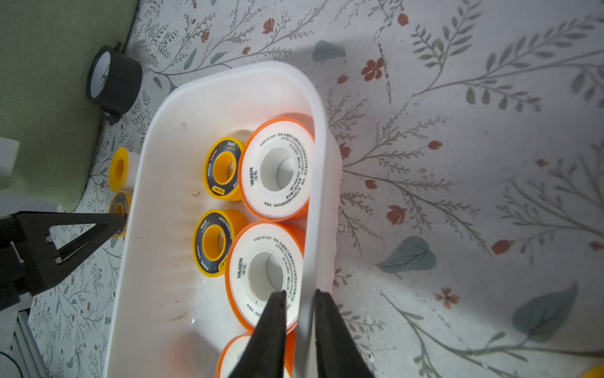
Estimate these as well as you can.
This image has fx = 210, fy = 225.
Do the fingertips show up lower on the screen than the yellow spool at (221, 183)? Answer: Yes
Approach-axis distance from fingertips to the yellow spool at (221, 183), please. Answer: 3.9 inches
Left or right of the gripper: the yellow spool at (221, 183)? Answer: Left
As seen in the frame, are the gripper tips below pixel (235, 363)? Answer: No
